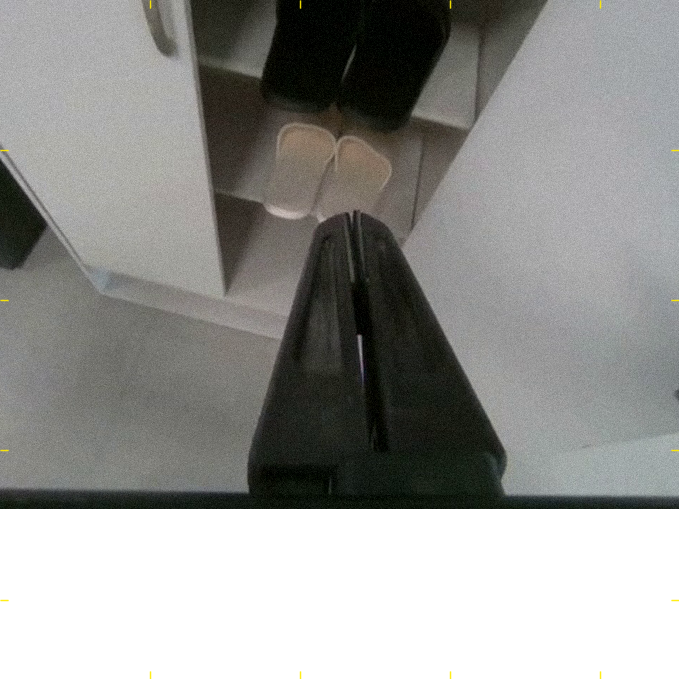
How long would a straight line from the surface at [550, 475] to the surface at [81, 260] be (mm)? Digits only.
994
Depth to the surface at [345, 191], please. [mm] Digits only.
704
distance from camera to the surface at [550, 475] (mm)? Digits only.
886
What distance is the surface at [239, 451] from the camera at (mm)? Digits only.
908
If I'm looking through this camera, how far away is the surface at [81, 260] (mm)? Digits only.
888
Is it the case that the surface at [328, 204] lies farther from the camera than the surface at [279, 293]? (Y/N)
N.
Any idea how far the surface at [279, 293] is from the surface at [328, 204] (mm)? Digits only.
246
